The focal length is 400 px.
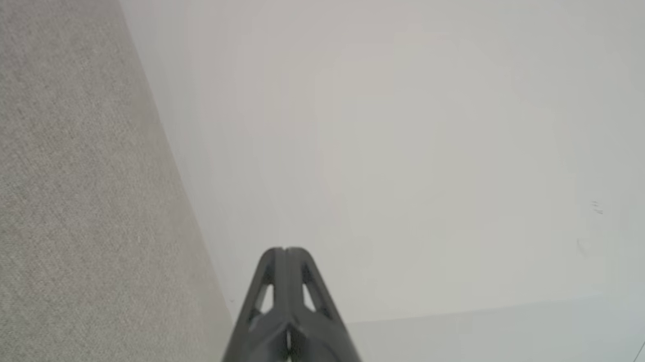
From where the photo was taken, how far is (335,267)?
76.8 cm

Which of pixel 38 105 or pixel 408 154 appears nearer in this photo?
pixel 38 105

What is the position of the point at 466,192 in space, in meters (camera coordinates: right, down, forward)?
(0.223, 0.018, 0.649)

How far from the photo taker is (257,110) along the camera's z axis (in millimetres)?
588

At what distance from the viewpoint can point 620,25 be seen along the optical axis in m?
0.490

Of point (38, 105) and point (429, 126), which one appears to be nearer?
point (38, 105)

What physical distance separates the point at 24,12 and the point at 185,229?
10.24 inches

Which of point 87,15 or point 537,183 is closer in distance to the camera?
point 87,15

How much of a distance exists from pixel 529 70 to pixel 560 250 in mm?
342

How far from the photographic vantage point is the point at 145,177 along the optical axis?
1.087 feet

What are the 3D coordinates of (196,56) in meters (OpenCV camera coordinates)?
(-0.172, -0.171, 0.543)

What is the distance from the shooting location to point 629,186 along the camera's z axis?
0.628m

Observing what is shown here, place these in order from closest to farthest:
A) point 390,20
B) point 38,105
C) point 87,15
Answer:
point 38,105, point 87,15, point 390,20

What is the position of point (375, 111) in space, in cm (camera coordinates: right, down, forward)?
(7.3, -9.8, 58.0)

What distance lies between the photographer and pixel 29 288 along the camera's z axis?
0.586 ft

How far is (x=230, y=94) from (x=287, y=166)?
0.144 metres

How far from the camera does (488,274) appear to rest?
740 mm

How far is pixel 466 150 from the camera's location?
23.93 inches

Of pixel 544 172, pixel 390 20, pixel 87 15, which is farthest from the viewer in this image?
pixel 544 172

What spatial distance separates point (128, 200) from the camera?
289 mm

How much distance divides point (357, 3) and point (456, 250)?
1.445 feet

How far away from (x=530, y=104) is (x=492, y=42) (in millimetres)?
107

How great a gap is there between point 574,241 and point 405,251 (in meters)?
0.273
